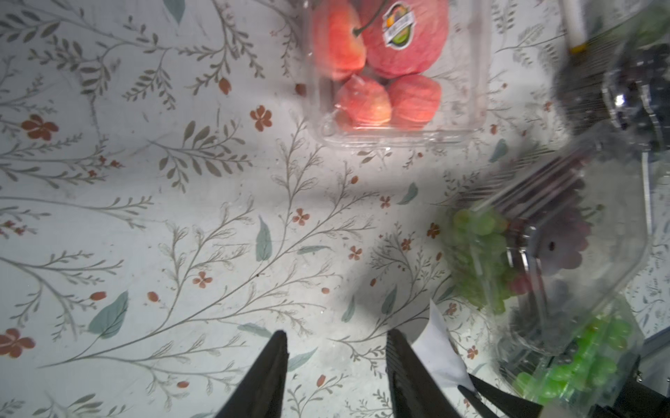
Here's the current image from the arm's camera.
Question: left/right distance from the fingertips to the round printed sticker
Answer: 3.6 cm to the right.

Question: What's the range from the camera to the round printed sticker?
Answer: 13.3 cm.

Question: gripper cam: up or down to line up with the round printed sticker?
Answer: Up.

